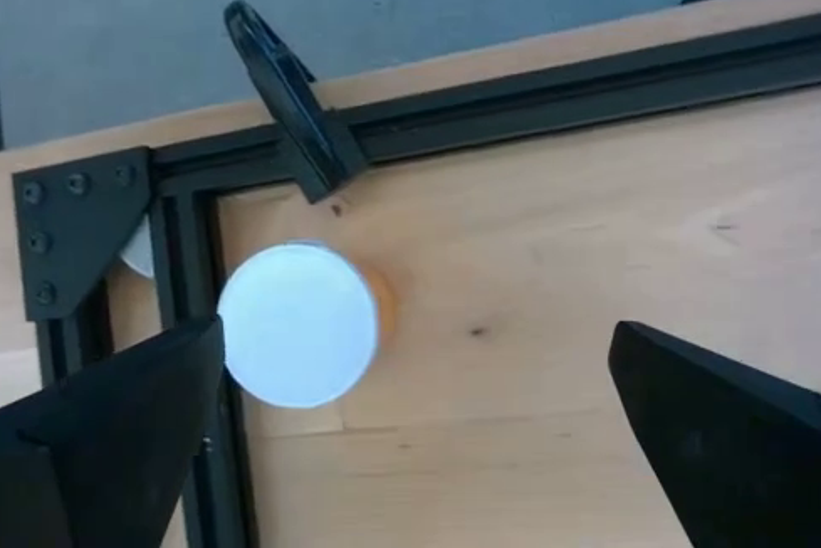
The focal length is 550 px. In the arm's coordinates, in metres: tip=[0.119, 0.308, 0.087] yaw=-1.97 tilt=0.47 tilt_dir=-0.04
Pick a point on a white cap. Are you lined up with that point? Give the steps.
White cap: pixel (299, 308)
Spot straight below the gripper: (443, 324)
Error right in the picture ≈ -0.036 m
Error up in the picture ≈ 0.008 m
Picture right, in the arm's axes = (cos(yaw), sin(yaw)) = (cos(-1.97), sin(-1.97)) = (-0.389, -0.921)
Picture up, in the arm's axes = (-sin(yaw), cos(yaw)) = (0.921, -0.389)
Move = error right × picture right + error up × picture up = -0.036 × (-0.389, -0.921) + 0.008 × (0.921, -0.389) = (0.021, 0.030) m
Goal = tip + move = (0.119, 0.308) + (0.021, 0.030) = (0.140, 0.338) m
Distance to move = √(0.021² + 0.030²) = 0.037 m
Lined up (within 0.02 m)? 0.037 ≥ 0.02, so no
